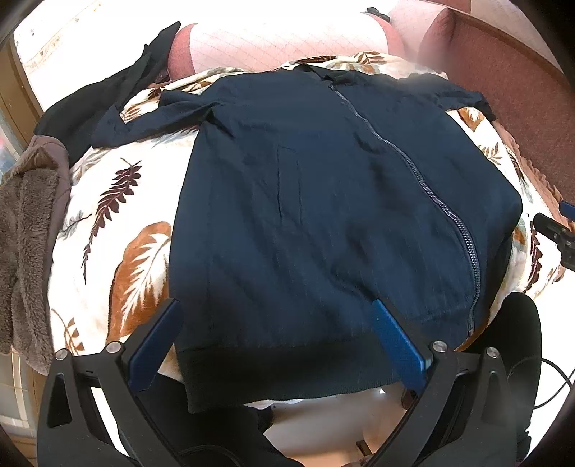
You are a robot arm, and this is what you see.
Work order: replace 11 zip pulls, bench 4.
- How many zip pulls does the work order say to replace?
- 11 zip pulls
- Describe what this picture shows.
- A dark navy garment with a long zip is spread out on a leaf-patterned cover, with other fabric items around it and black gripper parts with blue pads in the foreground.
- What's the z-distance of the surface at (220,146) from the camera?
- around 27.0 cm
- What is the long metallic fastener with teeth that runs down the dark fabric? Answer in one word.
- Zip
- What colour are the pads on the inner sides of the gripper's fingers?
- The pads are blue.
